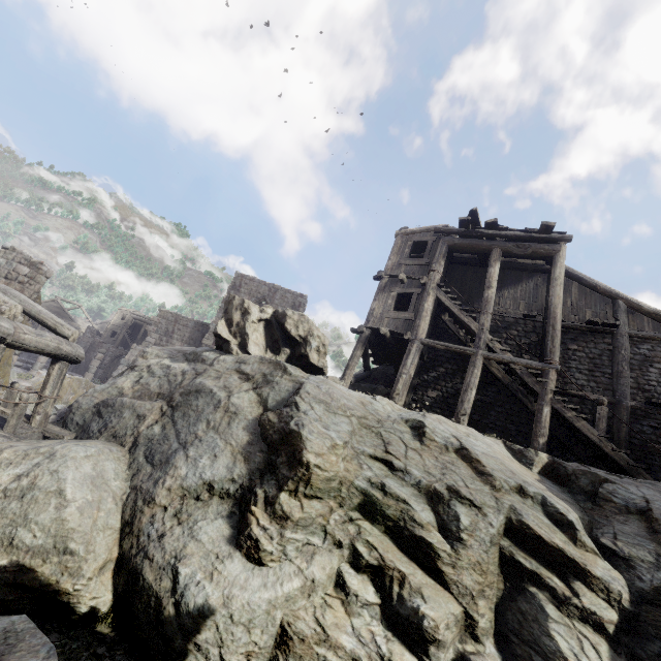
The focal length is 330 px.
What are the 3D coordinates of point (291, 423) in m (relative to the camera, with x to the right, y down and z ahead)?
(-0.80, 1.92, 6.79)

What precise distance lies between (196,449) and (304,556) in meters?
3.24

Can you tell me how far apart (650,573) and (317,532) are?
5967 mm

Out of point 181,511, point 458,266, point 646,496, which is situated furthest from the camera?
point 458,266

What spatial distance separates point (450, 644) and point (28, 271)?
17302 millimetres

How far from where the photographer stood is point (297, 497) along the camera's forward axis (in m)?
6.11

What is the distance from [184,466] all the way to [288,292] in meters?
20.2

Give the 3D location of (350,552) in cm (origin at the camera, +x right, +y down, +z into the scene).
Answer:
(36, 395, 589)

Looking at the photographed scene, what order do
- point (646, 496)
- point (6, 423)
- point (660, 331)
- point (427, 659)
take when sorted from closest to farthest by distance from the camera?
point (427, 659)
point (646, 496)
point (6, 423)
point (660, 331)

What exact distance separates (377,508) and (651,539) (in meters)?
5.35

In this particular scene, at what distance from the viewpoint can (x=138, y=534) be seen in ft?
20.1

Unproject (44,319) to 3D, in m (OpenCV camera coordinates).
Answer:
(-8.08, -0.31, 9.35)

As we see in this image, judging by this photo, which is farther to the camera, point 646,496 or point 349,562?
point 646,496

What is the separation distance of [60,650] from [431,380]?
1315cm

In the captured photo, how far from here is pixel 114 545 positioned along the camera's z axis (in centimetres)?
609

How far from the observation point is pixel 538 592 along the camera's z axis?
5898 millimetres

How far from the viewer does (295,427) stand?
264 inches

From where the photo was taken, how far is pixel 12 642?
1913 mm

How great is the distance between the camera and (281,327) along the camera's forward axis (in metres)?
11.0

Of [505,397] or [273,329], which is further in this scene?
[505,397]

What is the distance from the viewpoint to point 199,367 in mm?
10336

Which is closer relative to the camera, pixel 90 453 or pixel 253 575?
pixel 253 575

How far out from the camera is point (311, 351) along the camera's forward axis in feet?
33.2
